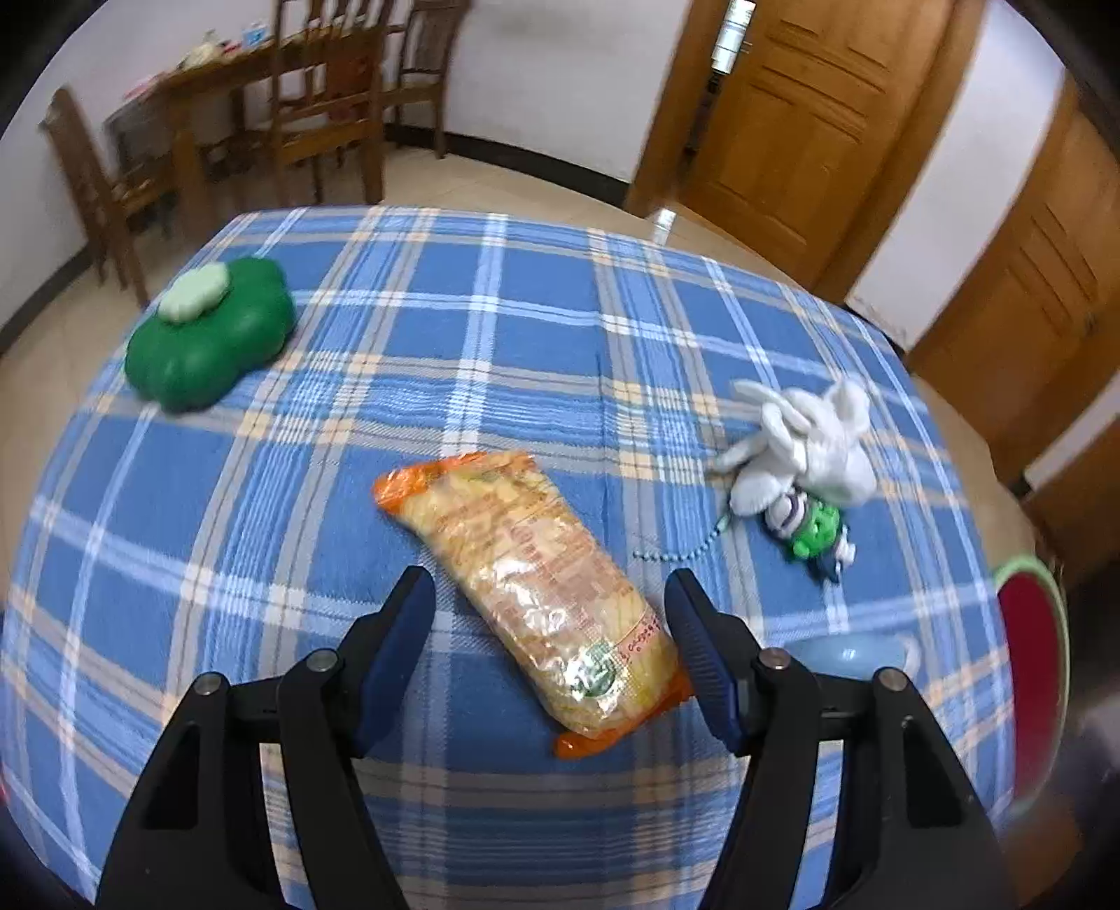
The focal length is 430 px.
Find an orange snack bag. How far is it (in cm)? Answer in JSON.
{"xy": [596, 655], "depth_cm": 9.8}
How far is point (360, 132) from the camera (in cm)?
92.0
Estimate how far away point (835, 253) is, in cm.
135.2
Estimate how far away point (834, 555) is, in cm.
14.1
